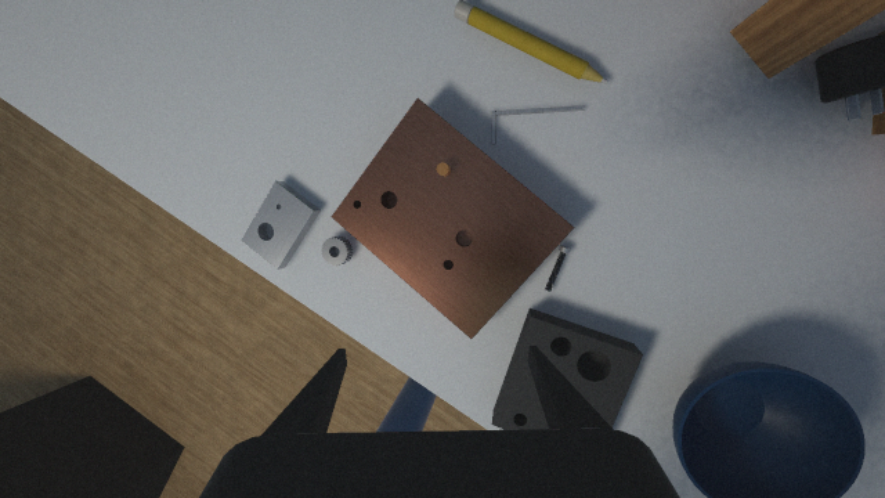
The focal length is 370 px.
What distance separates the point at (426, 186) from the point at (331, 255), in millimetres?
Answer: 117 millimetres
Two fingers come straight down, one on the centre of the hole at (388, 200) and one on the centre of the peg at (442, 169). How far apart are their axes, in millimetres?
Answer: 53 millimetres
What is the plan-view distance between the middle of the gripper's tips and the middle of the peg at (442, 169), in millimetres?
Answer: 90 millimetres
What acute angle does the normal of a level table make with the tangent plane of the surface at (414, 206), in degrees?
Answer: 90 degrees
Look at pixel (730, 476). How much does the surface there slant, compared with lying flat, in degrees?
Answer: 56 degrees
